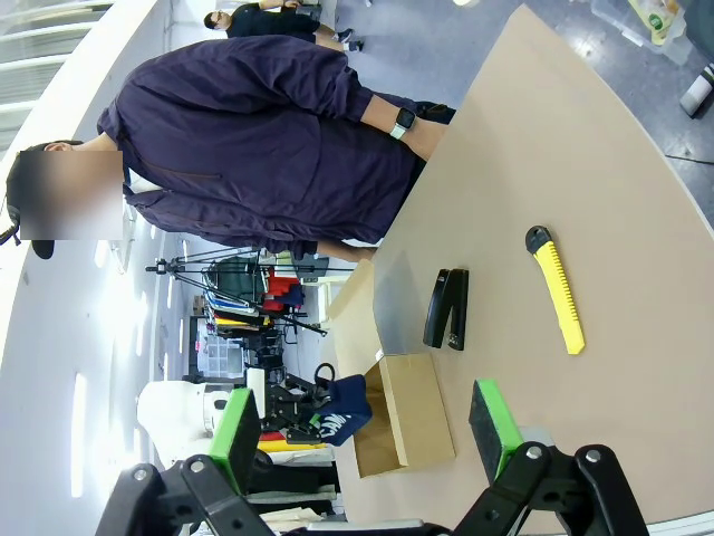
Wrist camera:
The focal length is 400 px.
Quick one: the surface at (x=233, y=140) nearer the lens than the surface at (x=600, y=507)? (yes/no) No.
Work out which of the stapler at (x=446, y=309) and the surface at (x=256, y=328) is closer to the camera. stapler at (x=446, y=309)
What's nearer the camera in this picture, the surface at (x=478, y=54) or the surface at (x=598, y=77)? surface at (x=598, y=77)
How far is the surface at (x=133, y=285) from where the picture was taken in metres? 4.64
